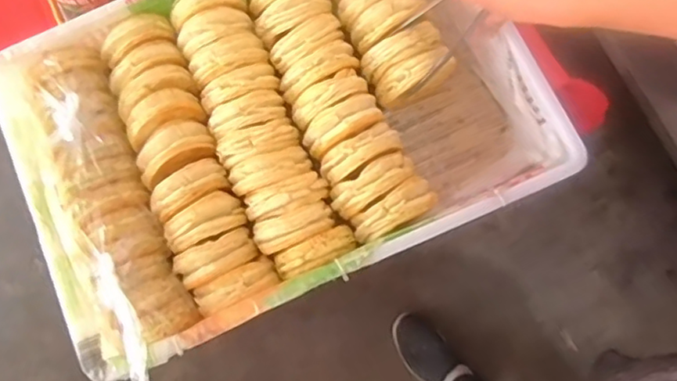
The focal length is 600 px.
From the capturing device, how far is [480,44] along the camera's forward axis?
0.791 meters

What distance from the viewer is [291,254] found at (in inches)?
27.22

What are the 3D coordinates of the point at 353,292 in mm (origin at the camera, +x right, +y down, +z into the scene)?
(31, 255, 1581)

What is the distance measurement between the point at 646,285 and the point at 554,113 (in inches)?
40.22

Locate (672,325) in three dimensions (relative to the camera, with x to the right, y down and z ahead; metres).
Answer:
(0.767, 0.304, 1.540)

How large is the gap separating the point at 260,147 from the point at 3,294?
1264 millimetres

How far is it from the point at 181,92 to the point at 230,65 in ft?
0.230

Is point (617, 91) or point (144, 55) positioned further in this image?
point (617, 91)

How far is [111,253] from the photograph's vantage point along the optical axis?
671 mm

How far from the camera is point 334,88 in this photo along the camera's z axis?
0.698 metres

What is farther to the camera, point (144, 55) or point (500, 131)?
point (500, 131)

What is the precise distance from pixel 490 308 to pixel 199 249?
104.1 centimetres

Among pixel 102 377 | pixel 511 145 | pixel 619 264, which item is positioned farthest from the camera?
pixel 619 264

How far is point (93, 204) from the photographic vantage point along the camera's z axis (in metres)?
0.684

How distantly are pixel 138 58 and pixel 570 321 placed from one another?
4.035 feet

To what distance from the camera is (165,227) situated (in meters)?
0.710

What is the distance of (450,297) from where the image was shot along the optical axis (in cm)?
158.2

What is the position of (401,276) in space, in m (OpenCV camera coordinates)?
(0.152, 0.212, 1.589)

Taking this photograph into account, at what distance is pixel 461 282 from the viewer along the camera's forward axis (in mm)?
1576

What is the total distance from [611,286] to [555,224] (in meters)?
0.191

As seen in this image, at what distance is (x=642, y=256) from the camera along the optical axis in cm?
155.1

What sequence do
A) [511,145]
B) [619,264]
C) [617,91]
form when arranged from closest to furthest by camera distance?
[511,145] → [617,91] → [619,264]
